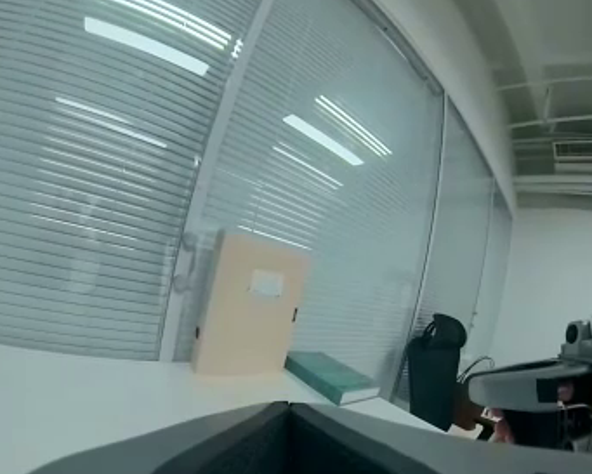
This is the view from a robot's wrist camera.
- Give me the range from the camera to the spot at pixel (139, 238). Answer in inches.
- 19.8 inches
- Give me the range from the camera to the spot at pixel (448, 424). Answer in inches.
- 42.7 inches
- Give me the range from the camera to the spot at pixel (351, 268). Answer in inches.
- 35.8 inches
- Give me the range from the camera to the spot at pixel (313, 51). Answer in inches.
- 31.3 inches
